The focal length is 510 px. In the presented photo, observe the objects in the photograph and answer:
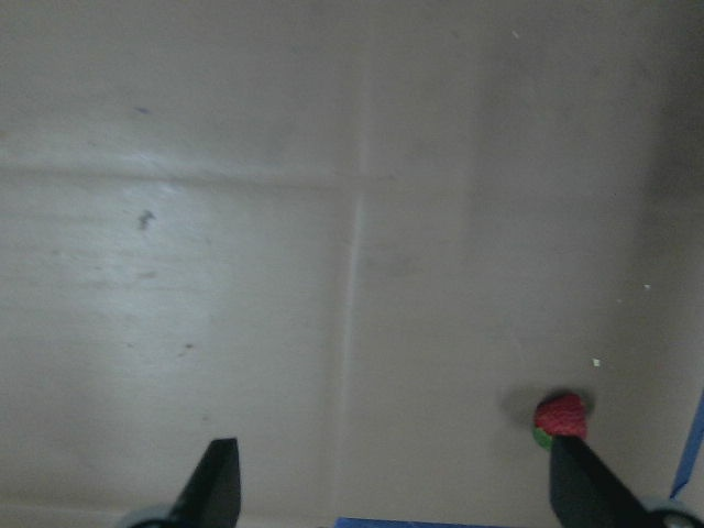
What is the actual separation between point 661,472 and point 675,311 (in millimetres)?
117

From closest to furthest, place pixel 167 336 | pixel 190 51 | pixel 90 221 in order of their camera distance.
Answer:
pixel 190 51, pixel 90 221, pixel 167 336

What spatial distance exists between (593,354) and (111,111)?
31.2 centimetres

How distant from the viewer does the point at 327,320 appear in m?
0.309

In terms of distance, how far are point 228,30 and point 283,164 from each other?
0.238 feet

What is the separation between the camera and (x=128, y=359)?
319 millimetres

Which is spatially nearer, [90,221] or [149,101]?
[149,101]

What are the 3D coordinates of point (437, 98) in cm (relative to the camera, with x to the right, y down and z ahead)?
(4.4, -8.8, 27.0)

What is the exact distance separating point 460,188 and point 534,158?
0.139ft

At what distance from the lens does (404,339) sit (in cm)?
31.2

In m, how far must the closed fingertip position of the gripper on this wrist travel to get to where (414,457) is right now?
0.192

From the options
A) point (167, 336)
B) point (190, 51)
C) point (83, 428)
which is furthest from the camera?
point (83, 428)

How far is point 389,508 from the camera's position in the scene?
1.150ft

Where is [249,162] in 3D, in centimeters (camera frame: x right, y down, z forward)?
(-5.7, -5.7, 28.1)

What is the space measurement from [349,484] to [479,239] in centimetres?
18.7

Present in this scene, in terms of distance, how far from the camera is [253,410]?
1.079 feet

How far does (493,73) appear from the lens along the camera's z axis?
0.872 ft

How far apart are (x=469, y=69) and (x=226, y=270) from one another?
0.572ft

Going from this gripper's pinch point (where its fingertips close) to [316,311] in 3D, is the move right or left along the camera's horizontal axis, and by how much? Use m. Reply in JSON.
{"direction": "left", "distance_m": 0.035}

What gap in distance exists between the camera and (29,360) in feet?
1.049

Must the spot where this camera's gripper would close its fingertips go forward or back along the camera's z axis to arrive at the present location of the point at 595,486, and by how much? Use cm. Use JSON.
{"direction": "back", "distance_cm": 4.3}

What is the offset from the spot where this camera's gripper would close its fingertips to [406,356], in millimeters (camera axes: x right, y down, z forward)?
(20, -1, 155)

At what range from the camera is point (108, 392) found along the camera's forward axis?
0.326 m

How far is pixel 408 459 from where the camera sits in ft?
1.109

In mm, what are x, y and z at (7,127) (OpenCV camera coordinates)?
(-189, -76, 278)

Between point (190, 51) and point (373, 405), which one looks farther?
point (373, 405)
